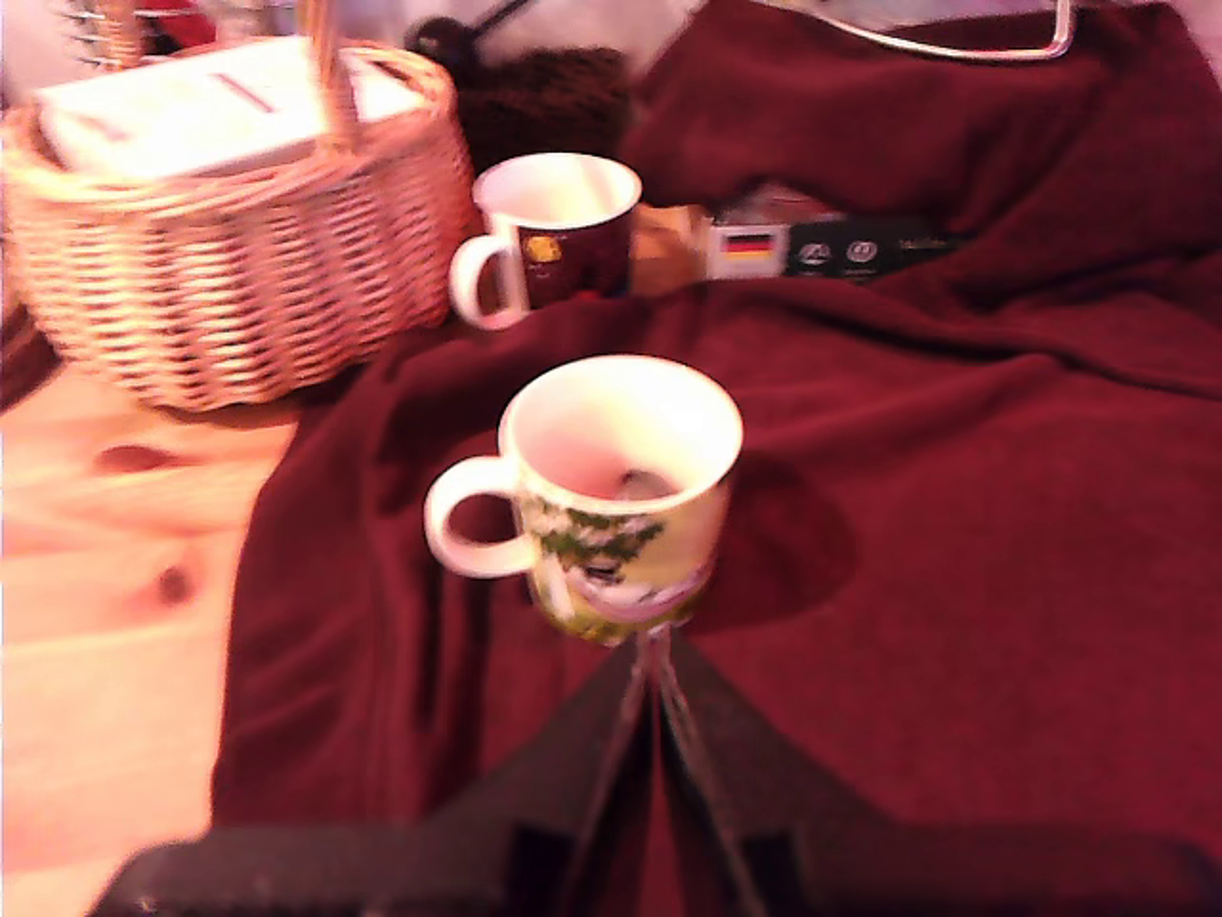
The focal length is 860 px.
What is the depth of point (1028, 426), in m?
0.415
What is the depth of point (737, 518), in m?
0.373
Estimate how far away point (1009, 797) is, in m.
0.281
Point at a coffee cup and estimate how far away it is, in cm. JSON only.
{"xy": [558, 209], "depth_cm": 47.9}
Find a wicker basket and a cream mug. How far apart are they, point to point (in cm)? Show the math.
Wicker basket: at (235, 287), depth ~ 37.6 cm
Cream mug: at (617, 447), depth ~ 35.0 cm
Gap across the image ~ 18.0 cm
Depth gap = 37.6 - 35.0 = 2.6 cm
Straight-line distance = sqrt(gap across the image**2 + depth gap**2) = sqrt(18.0**2 + 2.6**2) = 18.2 cm
